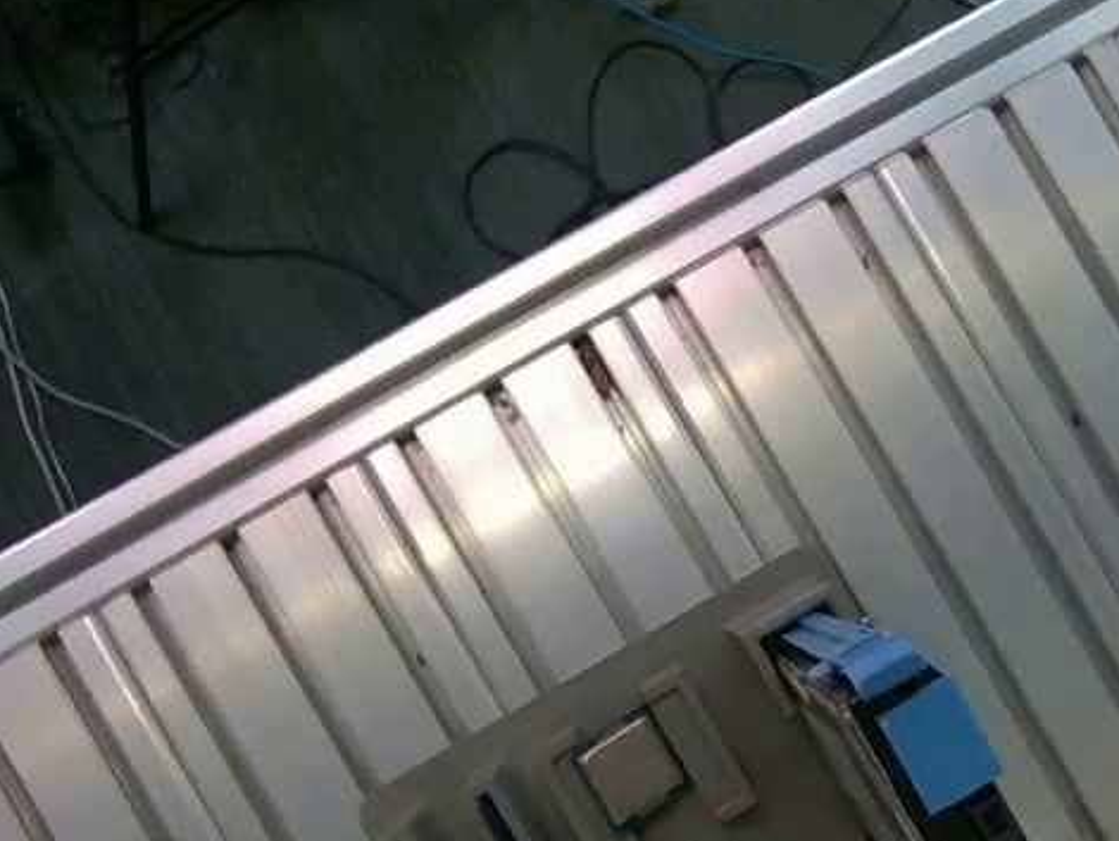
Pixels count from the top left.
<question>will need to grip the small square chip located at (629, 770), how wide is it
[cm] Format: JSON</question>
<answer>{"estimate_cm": 3.1}</answer>
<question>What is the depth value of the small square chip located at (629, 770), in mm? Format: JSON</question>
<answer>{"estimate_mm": 357}</answer>
